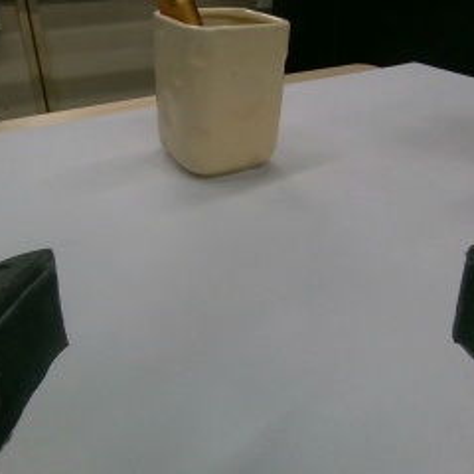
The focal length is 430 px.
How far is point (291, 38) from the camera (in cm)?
141.9
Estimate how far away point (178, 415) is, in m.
0.169
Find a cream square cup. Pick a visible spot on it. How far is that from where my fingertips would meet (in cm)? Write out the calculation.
Where the fingertips would meet: at (252, 265), depth: about 11.4 cm
Cream square cup: at (220, 60), depth: about 28.0 cm
Ahead = object depth - fingertip depth = 28.0 - 11.4 = 16.6 cm
Right of the fingertips: about -0.7 cm
Down from the fingertips: about -12.3 cm
Distance = sqrt(ahead^2 + right^2 + down^2) = sqrt(16.6^2 + (-0.7)^2 + (-12.3)^2) = 20.7 cm
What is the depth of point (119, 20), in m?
1.458
